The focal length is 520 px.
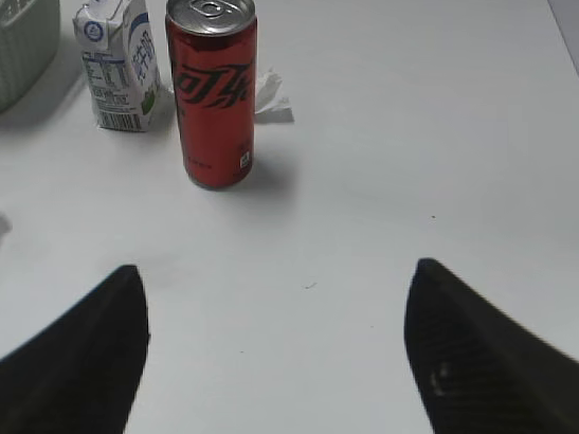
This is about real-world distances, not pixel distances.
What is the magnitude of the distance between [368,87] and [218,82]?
0.703 feet

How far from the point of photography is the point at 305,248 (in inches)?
15.00

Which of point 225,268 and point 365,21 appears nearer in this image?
point 225,268

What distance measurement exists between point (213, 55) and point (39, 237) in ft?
0.60

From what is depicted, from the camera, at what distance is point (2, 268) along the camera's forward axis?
0.35 m

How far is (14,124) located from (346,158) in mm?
278

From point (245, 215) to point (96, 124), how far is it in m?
0.16

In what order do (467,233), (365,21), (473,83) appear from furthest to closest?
1. (365,21)
2. (473,83)
3. (467,233)

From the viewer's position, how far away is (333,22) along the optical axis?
552 mm

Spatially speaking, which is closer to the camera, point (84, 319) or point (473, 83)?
point (84, 319)

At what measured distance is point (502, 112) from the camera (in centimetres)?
48.8

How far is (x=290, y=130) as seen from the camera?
1.480 ft

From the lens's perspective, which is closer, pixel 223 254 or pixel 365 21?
pixel 223 254

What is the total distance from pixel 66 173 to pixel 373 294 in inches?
9.90

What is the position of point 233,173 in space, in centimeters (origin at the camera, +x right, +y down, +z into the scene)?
(-4.3, -3.4, 39.8)

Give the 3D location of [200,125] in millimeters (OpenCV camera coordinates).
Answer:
(-61, -62, 351)

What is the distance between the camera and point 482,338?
8.8 cm

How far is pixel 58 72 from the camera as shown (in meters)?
0.47

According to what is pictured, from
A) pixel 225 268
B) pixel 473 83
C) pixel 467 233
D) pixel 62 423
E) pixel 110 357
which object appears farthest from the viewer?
pixel 473 83

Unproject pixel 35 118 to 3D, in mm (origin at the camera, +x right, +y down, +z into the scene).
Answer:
(-214, -83, 436)

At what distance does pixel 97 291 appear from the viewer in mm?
103

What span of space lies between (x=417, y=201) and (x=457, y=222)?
0.113ft

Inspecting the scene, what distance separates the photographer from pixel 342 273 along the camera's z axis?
0.37 metres
